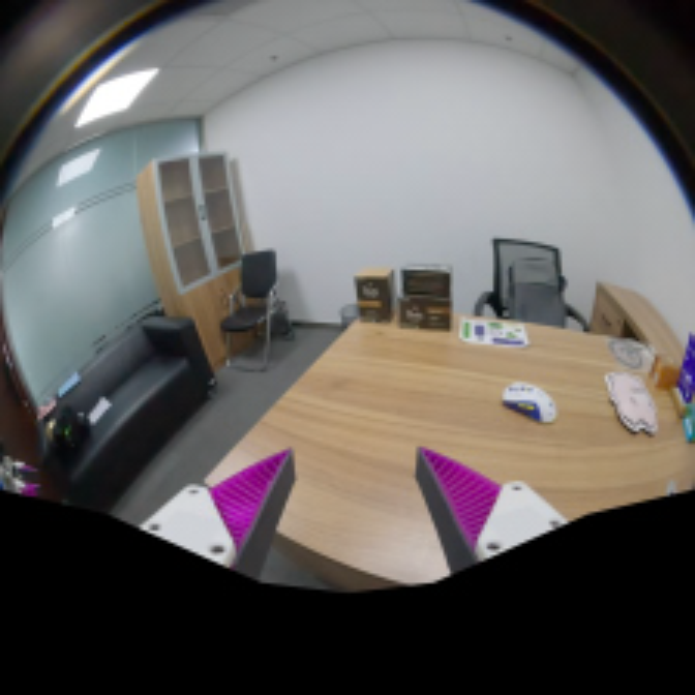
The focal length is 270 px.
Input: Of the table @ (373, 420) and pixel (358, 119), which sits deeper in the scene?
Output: Pixel (358, 119).
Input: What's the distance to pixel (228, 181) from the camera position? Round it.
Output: About 6 feet.
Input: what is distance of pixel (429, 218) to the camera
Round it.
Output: About 6 feet.
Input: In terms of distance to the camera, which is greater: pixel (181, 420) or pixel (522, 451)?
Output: Pixel (181, 420).
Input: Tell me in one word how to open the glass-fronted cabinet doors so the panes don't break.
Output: Gently
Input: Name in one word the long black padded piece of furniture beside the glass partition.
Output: Sofa
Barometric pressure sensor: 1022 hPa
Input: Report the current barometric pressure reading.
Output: 1022 hPa
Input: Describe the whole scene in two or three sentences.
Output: This is an office room with white walls and a frosted glass partition, seen through a wide fisheye lens. A large wooden surface holding boxes and a few flat items fills the foreground, with two gripper fingers with magenta ridged inner faces reaching toward it. Dark seating and a tall cabinet stand around the room.
